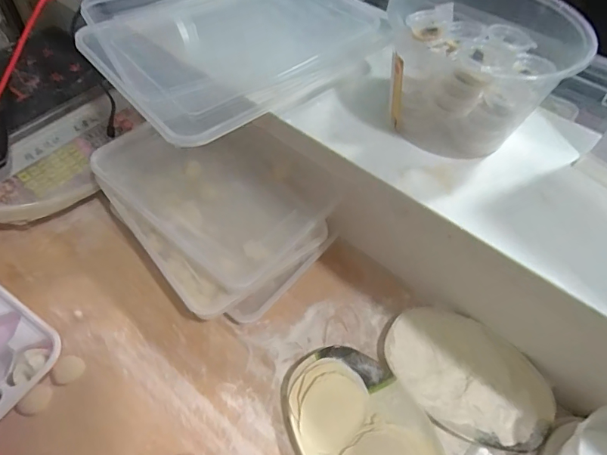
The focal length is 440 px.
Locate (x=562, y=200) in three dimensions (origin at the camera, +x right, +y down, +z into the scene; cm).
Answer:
(23.1, -2.5, 40.0)

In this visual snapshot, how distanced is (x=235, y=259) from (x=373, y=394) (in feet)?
0.742

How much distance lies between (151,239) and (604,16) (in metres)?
1.882

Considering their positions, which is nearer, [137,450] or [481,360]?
[137,450]

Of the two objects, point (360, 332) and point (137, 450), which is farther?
point (360, 332)

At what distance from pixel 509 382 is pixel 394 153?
0.332m

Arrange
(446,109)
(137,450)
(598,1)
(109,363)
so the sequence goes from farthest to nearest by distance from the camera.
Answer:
1. (598,1)
2. (109,363)
3. (137,450)
4. (446,109)

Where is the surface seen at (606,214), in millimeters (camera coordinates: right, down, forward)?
(266, -12, 395)

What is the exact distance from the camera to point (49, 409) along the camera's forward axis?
494 mm

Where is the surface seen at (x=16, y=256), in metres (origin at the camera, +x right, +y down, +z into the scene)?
(-0.404, 0.040, 0.598)

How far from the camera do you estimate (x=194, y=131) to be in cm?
35.8

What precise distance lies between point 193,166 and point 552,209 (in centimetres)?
44.3

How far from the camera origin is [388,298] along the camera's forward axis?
61.2 cm

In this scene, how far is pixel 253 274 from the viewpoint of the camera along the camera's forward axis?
49.0cm

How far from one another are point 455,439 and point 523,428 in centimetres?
8.1

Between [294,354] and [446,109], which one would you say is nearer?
[446,109]

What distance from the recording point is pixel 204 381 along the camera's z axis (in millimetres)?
529

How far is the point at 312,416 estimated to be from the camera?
1.630ft

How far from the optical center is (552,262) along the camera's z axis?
0.371m

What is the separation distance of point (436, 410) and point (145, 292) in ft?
1.295

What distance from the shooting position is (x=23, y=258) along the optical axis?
0.597 m

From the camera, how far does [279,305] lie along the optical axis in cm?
59.7

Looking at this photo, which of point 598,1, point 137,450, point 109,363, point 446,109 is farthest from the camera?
point 598,1
